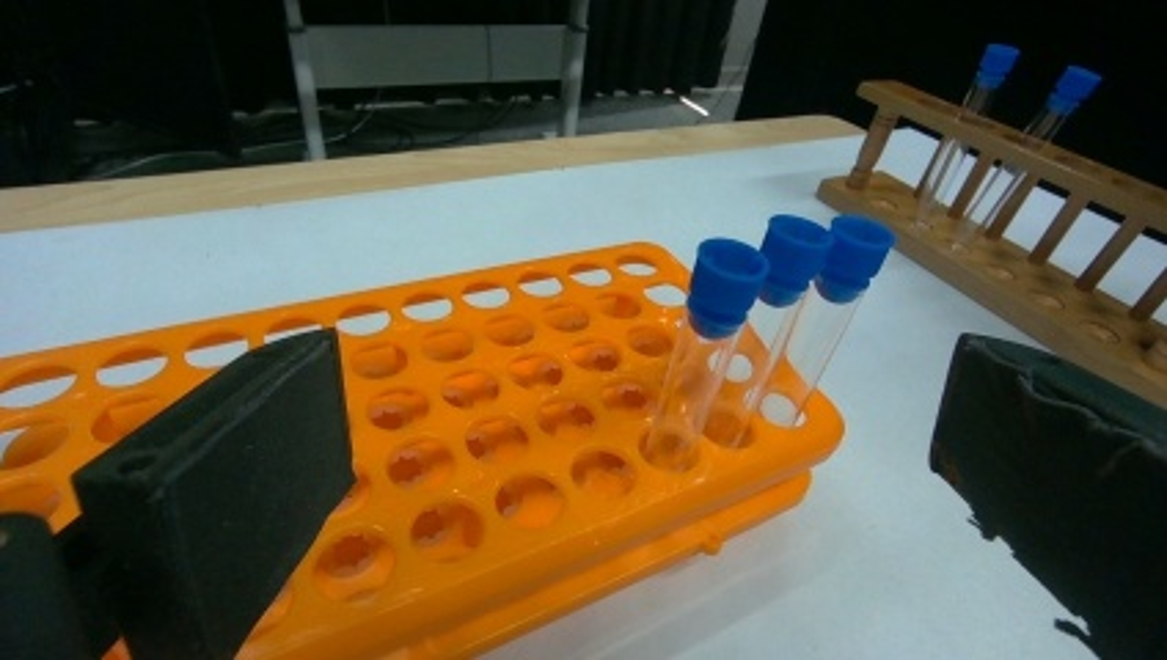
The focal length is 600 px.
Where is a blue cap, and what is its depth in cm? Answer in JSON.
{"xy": [730, 268], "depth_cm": 13.7}
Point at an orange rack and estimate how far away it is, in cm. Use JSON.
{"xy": [507, 515], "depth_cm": 16.2}
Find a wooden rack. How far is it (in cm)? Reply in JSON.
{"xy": [1105, 334], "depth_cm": 32.2}
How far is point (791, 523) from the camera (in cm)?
22.0
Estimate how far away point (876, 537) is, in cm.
22.0
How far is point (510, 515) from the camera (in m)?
0.162
